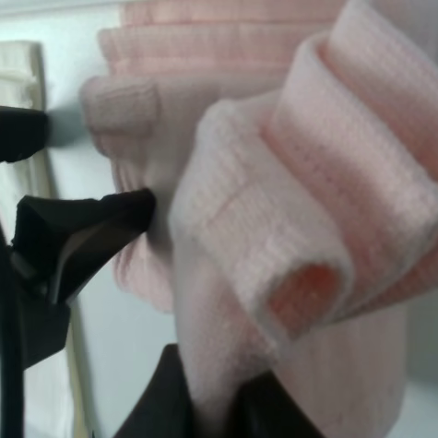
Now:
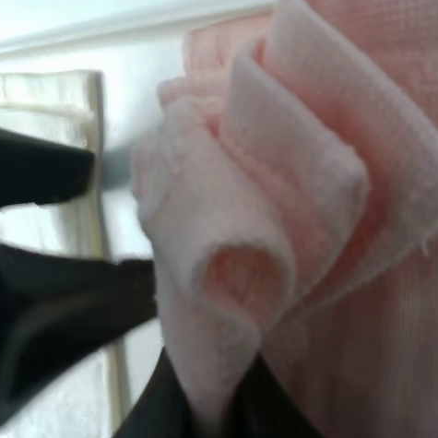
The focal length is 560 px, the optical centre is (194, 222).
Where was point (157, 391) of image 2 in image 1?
on the gripper
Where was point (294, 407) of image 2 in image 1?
on the gripper
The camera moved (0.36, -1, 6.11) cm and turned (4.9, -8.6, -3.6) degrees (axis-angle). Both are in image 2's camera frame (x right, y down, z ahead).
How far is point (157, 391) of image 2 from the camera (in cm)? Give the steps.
Match in image 1: it moves with the camera, so can't triangulate
Depth by eye ≈ 9.5 cm
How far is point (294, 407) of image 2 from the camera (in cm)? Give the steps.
Match in image 1: it moves with the camera, so can't triangulate
Depth by eye ≈ 9.3 cm
